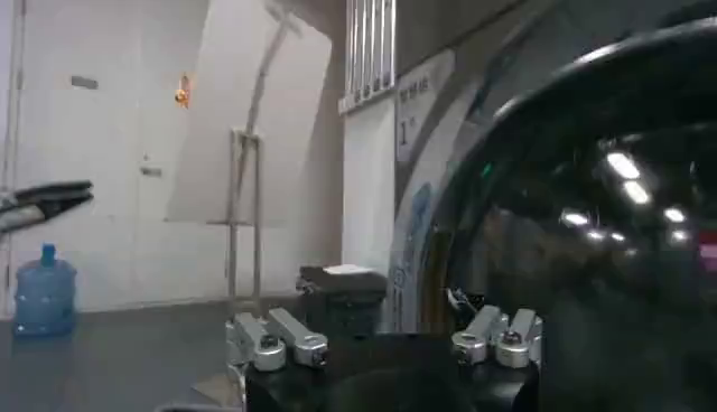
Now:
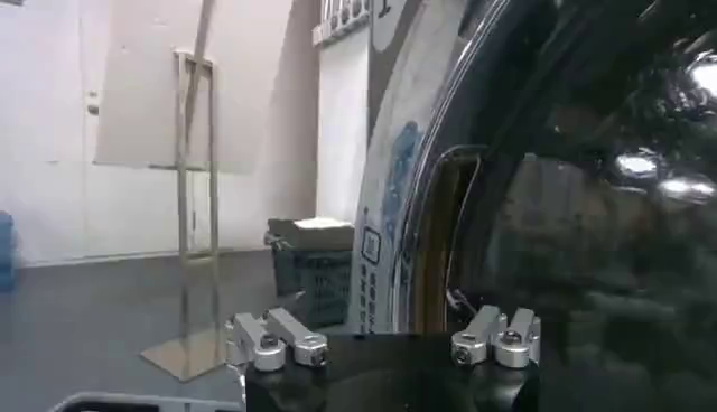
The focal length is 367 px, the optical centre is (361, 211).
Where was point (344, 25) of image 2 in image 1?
[366, 98]
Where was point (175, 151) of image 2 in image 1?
[227, 210]
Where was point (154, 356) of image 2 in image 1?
[203, 389]
